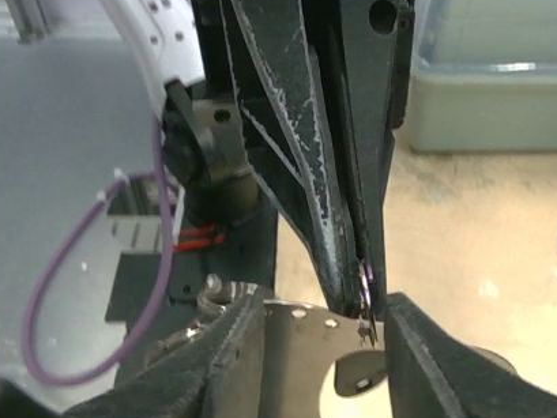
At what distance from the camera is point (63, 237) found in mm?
532

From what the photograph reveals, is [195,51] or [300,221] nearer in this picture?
[300,221]

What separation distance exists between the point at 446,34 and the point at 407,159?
14.5 cm

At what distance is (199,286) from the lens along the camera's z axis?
49.2 centimetres

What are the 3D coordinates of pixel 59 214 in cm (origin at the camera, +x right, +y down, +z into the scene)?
(-19.4, 0.4, 54.8)

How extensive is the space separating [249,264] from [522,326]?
0.229m

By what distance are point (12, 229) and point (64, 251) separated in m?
0.057

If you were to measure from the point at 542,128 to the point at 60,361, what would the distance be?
1.530ft

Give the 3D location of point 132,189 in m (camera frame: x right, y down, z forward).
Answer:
(-0.134, -0.018, 0.563)

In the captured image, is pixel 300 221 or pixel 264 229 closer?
pixel 300 221

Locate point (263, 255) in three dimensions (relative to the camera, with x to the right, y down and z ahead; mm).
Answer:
(-11, 39, 510)

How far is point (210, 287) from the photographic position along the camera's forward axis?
1.602 feet

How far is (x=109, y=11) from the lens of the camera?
45.1 cm

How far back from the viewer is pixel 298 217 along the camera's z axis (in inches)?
7.21

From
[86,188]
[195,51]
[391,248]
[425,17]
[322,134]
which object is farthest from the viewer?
[86,188]

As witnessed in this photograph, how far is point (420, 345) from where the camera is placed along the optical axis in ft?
0.331

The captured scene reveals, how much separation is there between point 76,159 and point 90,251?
0.373ft

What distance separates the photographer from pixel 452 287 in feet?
1.610

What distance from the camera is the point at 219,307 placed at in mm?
481

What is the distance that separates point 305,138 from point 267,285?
0.347 m

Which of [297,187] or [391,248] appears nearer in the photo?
[297,187]

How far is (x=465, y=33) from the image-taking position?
0.475 m

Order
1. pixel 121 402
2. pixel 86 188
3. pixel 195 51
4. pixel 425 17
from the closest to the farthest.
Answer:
pixel 121 402
pixel 195 51
pixel 425 17
pixel 86 188
